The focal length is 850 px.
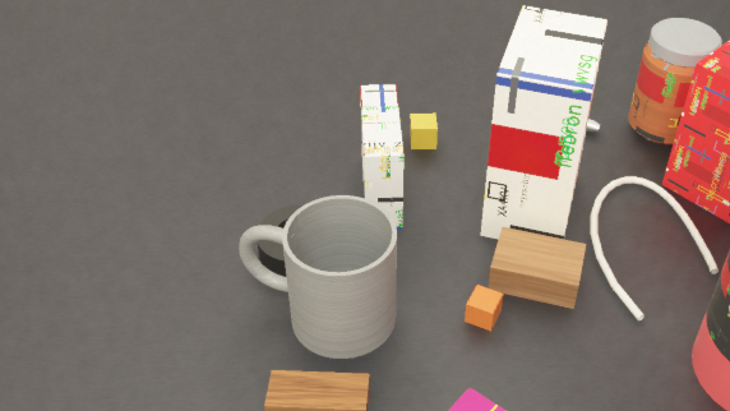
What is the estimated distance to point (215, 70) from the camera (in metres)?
0.817

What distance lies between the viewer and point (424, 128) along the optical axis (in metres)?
0.712

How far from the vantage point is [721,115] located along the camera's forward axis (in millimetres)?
609

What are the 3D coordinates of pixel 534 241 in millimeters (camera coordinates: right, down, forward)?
(123, 27, 608)

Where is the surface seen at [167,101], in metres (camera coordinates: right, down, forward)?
(-0.177, -0.094, 0.782)

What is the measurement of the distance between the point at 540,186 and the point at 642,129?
0.181 metres

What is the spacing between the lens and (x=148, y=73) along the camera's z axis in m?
0.815

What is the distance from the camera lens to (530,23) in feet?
1.936

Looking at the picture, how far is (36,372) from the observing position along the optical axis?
568 millimetres

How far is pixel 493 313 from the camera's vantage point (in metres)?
0.567

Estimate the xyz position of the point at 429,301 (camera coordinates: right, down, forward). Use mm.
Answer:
(46, 68, 601)

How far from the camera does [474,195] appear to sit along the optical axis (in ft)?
2.236

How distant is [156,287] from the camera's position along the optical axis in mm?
618
